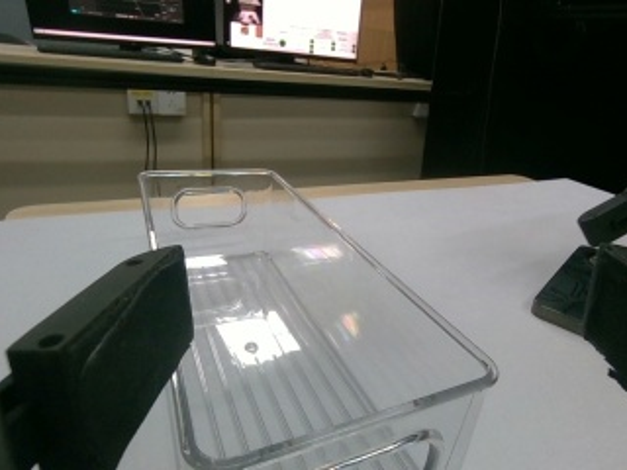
Roughly how far is the spot at column 294, row 149 from the spot at column 441, row 44 in the actual scene?
0.7 m
The spot at column 142, row 222 — depth?
0.4 m
How much deeper does the spot at column 294, row 149 sit in the image than the spot at column 441, row 44?
0.3 m
Next: the spot at column 147, row 208 or the spot at column 210, row 98, which is closer to the camera?
the spot at column 147, row 208
The spot at column 132, row 188 and the spot at column 312, row 273: which of them is farther from the lens?
the spot at column 132, row 188
Judging from the image, how far is the spot at column 132, row 188 from the spot at column 312, row 273?
1.3 m
how far is the spot at column 210, row 98 from the spot at column 142, row 222 in real life
1.2 m
